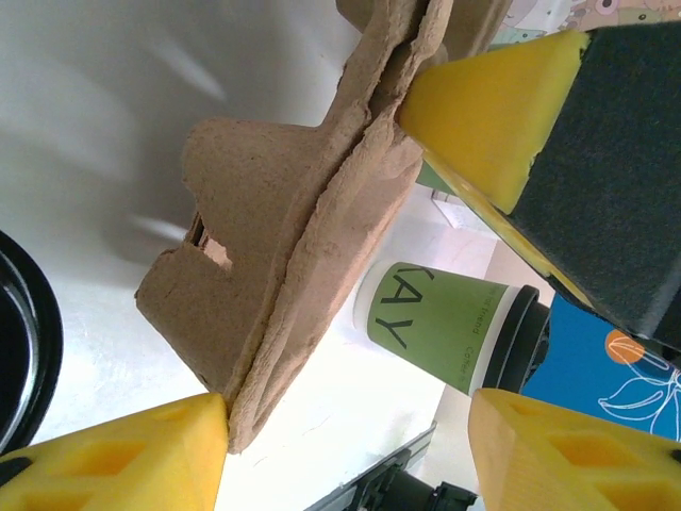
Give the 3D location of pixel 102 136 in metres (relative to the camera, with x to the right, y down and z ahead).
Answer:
(-0.068, -0.034, 0.118)

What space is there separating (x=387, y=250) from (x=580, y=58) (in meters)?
0.259

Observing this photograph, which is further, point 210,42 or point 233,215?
point 210,42

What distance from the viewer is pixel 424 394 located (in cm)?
62.8

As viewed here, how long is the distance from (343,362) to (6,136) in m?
0.261

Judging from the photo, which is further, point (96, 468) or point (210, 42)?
point (210, 42)

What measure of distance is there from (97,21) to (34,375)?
0.091 metres

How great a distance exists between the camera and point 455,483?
2.638 ft

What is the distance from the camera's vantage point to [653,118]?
0.071 m

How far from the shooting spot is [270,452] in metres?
0.263

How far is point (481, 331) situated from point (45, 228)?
0.226m

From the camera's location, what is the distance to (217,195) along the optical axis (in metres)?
0.100

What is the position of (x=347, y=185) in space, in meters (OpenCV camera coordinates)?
(0.001, -0.014, 0.083)

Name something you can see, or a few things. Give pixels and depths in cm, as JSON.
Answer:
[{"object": "green cup", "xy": [448, 325], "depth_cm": 26.7}]

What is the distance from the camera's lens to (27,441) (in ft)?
0.341

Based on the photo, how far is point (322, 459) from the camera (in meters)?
0.347

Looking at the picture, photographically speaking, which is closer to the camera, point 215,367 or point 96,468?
point 96,468

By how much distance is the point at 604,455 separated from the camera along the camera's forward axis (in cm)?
6.9
